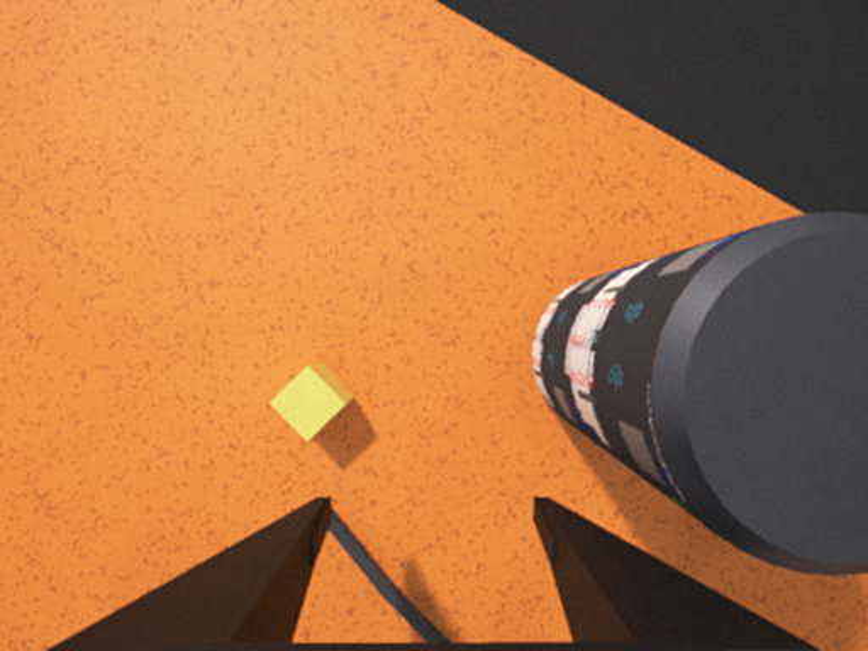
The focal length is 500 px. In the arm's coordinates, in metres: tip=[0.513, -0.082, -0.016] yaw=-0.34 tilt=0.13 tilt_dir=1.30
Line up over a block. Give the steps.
Block: pixel (311, 400)
Going straight down, the gripper lands at: (433, 467)
Gap right in the picture ≈ -0.046 m
Gap up in the picture ≈ 0.030 m
Picture right, in the arm's axes = (cos(yaw), sin(yaw)) = (cos(-0.34), sin(-0.34)) = (0.943, -0.333)
Picture up, in the arm's axes = (-sin(yaw), cos(yaw)) = (0.333, 0.943)
Move = gap right * picture right + gap up * picture up = -0.046 * (0.943, -0.333) + 0.030 * (0.333, 0.943) = (-0.033, 0.044) m
New position = tip + move = (0.513, -0.082) + (-0.033, 0.044) = (0.480, -0.038) m
Length of the move = sqrt((-0.033)^2 + 0.044^2) = 0.055 m
Lined up before moving (within 0.02 m)? 0.055 >= 0.02, so no
